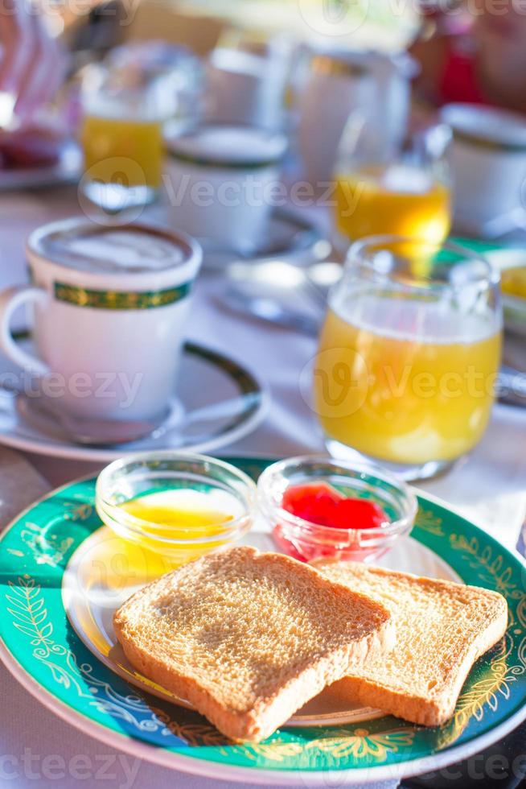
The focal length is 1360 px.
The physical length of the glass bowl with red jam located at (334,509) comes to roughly 67 mm.
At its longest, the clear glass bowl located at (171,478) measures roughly 66 mm.
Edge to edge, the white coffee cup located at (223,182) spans 77 mm.
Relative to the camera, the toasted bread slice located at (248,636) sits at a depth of 500 mm.
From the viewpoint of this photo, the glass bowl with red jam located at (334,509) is 582 mm away.
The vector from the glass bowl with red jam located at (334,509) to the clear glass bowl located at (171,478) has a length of 73 mm.
